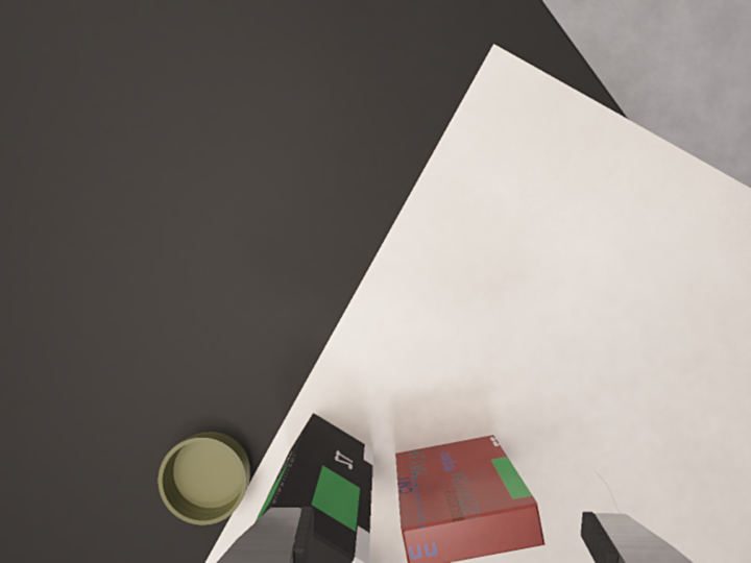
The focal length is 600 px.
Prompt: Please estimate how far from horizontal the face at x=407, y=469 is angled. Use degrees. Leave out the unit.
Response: 90

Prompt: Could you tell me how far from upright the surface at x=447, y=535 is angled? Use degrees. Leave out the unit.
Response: 90

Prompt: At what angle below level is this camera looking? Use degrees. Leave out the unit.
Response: 88

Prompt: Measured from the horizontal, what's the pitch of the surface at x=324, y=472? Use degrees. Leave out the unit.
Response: 90

